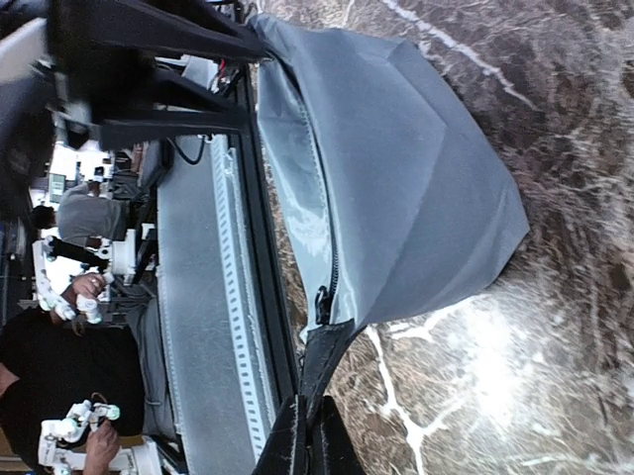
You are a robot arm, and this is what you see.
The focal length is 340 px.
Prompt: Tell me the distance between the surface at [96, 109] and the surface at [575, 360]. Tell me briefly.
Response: My estimate is 25.0 cm.

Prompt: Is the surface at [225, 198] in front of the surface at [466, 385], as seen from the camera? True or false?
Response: False

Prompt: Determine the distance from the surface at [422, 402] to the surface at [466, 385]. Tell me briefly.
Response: 3.3 cm or so.

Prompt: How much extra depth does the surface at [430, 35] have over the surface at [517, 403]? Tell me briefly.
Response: The surface at [430, 35] is farther by 5.0 cm.

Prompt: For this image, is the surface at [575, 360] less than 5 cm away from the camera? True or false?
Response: False

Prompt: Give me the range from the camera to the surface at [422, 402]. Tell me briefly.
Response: It's about 17.9 cm away.

